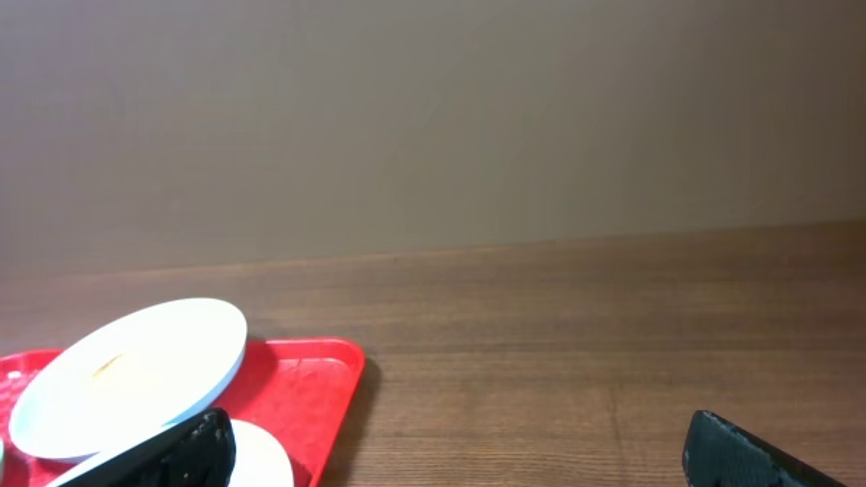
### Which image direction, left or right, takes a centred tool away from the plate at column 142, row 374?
right

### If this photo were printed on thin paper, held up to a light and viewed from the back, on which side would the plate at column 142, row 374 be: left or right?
right

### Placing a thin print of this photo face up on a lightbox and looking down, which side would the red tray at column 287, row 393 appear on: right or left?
left

